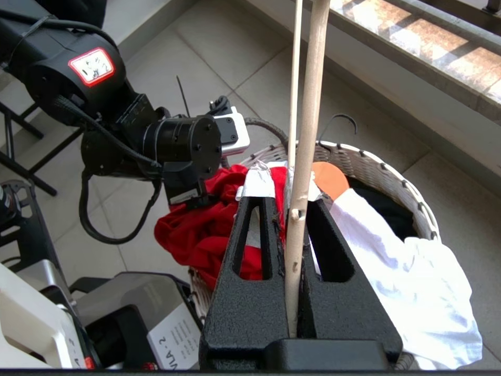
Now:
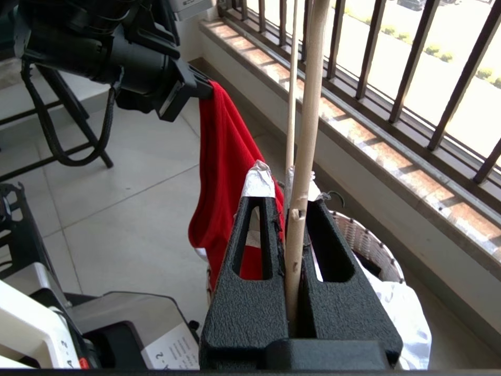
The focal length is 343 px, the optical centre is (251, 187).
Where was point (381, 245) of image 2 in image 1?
[405, 183]
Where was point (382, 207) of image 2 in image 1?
[434, 113]
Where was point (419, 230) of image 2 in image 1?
[488, 137]
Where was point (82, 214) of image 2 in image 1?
[115, 184]
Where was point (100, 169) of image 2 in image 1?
hidden
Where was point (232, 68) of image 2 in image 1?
out of view
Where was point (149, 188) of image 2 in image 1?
hidden
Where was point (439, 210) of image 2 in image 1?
out of view
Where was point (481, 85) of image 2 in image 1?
out of view
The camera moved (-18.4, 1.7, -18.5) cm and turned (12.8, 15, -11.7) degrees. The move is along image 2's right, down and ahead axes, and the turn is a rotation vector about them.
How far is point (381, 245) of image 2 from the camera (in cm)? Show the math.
In image 1: (405, 183)
Lens distortion: small
Without the rotation = (405, 183) rotated by (-12.8, -15, 11.7) degrees = (300, 279)
Shift in x = 300 - 381 = -81 px
Pixels from centre = 300 - 251 = 49 px
Depth = (focal length · move right - pixels from centre · move ahead) / shift = (343 · (-18.4) - 49 · (-18.5)) / (-81) = (-6311.2 - (-906.5)) / (-81) = -5404.7 / (-81) = 66.7 cm
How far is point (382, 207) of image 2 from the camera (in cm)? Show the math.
In image 1: (434, 113)
Lens distortion: small
Without the rotation = (434, 113) rotated by (-12.8, -15, 11.7) degrees = (332, 220)
Shift in x = 332 - 382 = -50 px
Pixels from centre = 332 - 251 = 81 px
Depth = (focal length · move right - pixels from centre · move ahead) / shift = (343 · (-18.4) - 81 · (-18.5)) / (-50) = (-6311.2 - (-1498.5)) / (-50) = -4812.7 / (-50) = 96.3 cm
